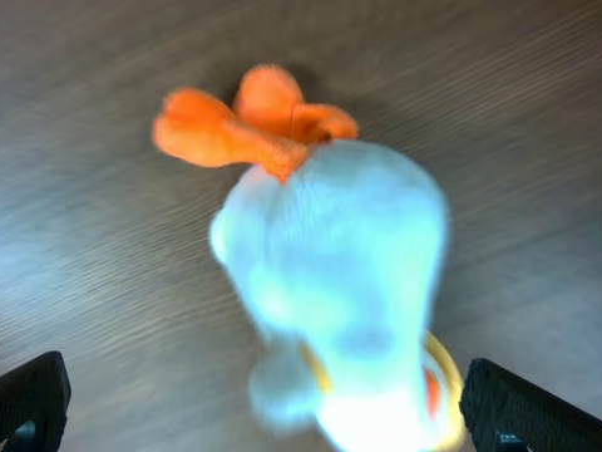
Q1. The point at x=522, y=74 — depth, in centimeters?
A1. I'd say 18.2 centimeters.

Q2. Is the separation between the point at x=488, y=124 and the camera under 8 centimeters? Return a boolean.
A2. False

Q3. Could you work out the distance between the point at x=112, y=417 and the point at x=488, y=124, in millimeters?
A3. Best guess: 227 millimeters.

